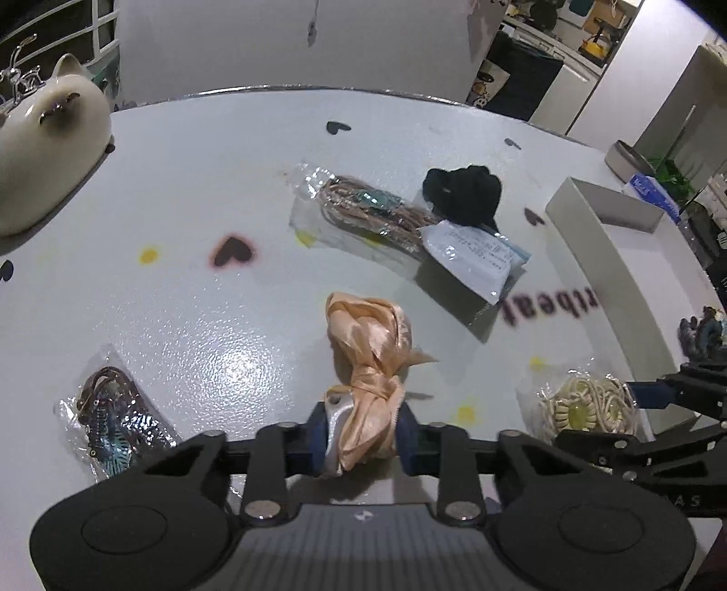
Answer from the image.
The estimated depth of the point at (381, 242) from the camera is 9.5 in.
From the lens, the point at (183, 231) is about 8.3 in away.
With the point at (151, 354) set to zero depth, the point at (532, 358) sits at 2.2 in.
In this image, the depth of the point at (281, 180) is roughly 10.0 in.
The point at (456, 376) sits 8.0 in from the camera.
